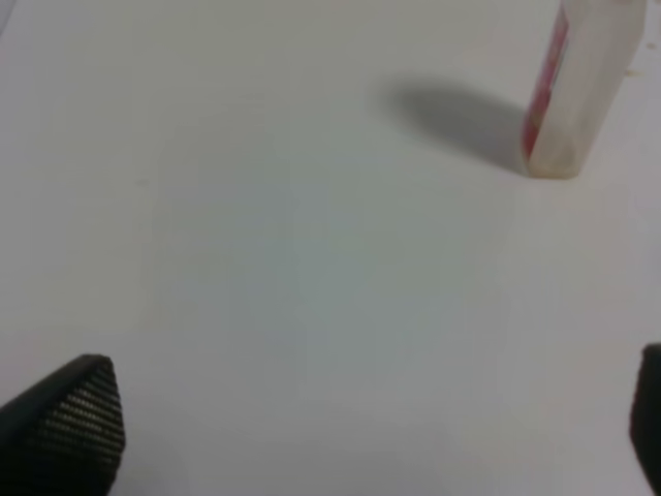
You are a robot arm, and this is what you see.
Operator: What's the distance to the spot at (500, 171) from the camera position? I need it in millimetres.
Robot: Depth: 457 mm.
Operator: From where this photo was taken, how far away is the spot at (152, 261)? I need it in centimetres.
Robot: I'd say 40.9 cm.
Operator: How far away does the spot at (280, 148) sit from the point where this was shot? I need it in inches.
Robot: Looks like 18.6 in.
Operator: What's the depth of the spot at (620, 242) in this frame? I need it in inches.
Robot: 16.4 in or so.
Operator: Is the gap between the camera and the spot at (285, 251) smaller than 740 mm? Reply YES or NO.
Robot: YES
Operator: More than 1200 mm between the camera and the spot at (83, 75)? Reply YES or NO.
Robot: NO
